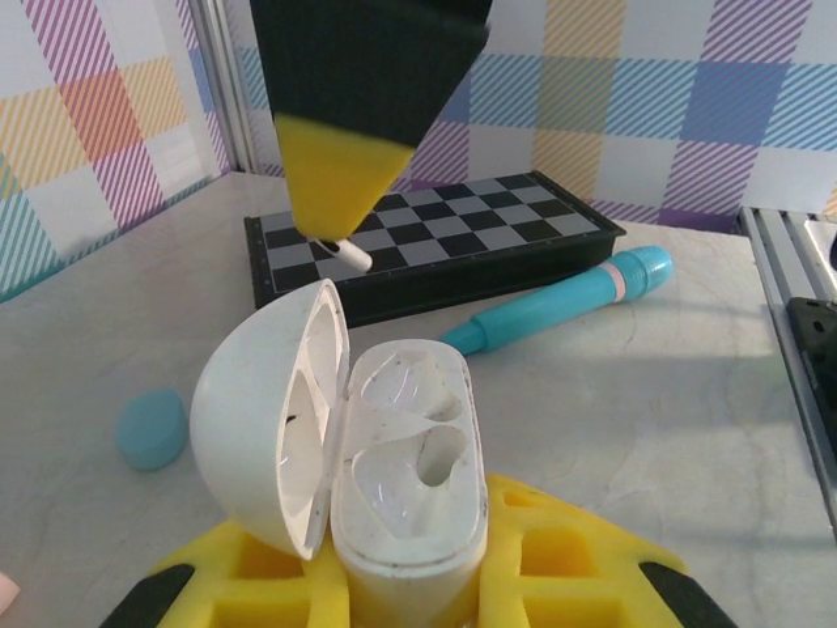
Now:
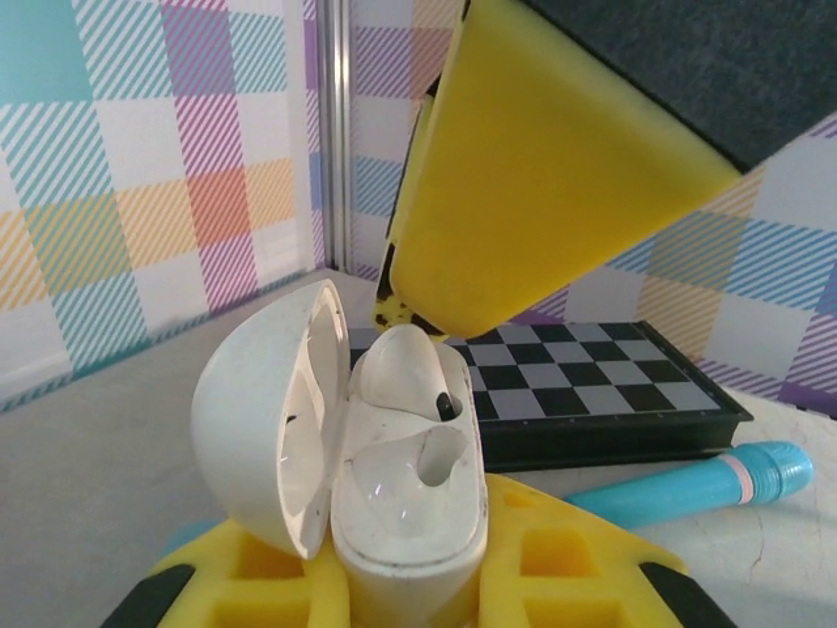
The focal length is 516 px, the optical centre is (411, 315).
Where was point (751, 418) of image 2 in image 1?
[624, 232]
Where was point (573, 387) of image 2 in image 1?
[473, 232]
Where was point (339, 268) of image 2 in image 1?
[246, 171]
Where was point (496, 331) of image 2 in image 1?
[401, 197]
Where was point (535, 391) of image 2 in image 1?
[440, 240]
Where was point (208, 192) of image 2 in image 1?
[86, 101]
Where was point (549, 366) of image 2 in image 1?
[452, 219]
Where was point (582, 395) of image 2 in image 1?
[481, 237]
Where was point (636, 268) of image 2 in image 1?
[525, 124]
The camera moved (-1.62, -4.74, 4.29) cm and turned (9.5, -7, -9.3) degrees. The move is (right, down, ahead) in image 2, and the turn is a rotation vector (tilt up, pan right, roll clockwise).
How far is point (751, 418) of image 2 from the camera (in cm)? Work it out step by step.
Same point in image 1: (624, 232)
Lens distortion: small
With the camera's turn undone = (624, 232) rotated by (-9.5, 7, 9.3) degrees = (704, 358)
Shift in y = 358 − 418 = -60 px
Pixels from centre = 358 − 315 = 43 px
Depth = (focal length × move down − pixels from centre × move ahead) ÷ shift = (516 × (-4.74) − 43 × 4.29) ÷ (-60) = (-2445.84 − 184.47) ÷ (-60) = -2630.31 ÷ (-60) = 43.8 cm
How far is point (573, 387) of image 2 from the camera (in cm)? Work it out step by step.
Same point in image 1: (473, 232)
Lens distortion: small
With the camera's turn undone = (473, 232) rotated by (-9.5, 7, 9.3) degrees = (543, 333)
Shift in y = 333 − 387 = -54 px
Pixels from centre = 333 − 315 = 18 px
Depth = (focal length × move down − pixels from centre × move ahead) ÷ shift = (516 × (-4.74) − 18 × 4.29) ÷ (-54) = (-2445.84 − 77.22) ÷ (-54) = -2523.06 ÷ (-54) = 46.7 cm
